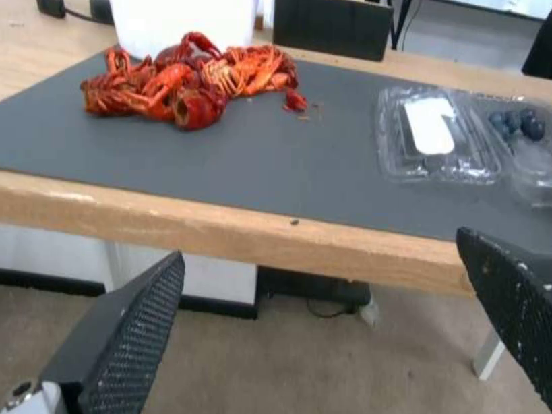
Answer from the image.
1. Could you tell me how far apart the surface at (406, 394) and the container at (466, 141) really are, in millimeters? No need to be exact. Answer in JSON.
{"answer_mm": 908}
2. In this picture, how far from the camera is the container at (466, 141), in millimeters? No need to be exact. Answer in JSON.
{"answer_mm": 309}
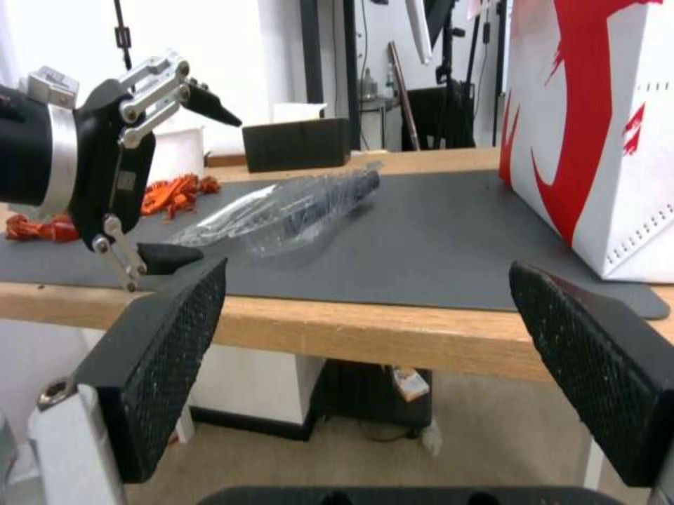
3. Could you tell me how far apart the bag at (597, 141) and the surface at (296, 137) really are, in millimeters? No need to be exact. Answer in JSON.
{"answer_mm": 589}
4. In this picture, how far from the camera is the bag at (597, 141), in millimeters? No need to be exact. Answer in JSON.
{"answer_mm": 234}
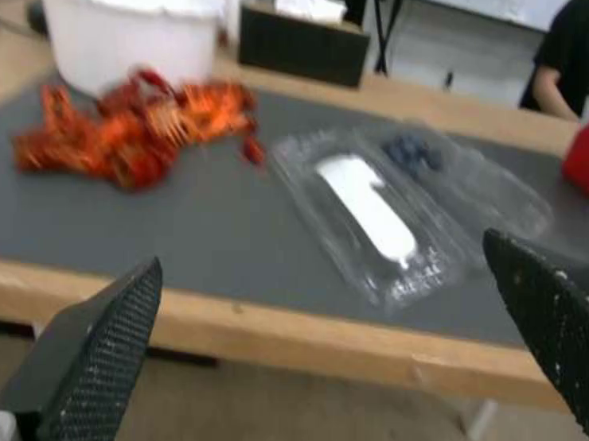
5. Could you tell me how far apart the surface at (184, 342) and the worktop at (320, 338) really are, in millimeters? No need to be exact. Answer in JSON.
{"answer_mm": 88}
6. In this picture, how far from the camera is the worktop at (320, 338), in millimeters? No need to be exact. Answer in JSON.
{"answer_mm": 254}
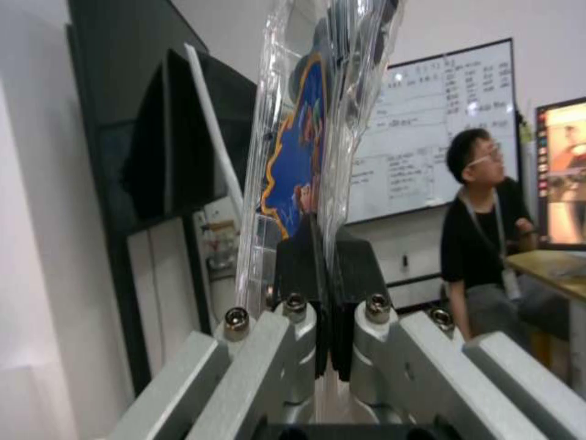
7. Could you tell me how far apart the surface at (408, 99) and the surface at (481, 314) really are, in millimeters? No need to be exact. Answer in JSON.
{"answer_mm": 1388}
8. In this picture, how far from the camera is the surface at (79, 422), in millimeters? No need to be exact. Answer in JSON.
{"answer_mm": 709}
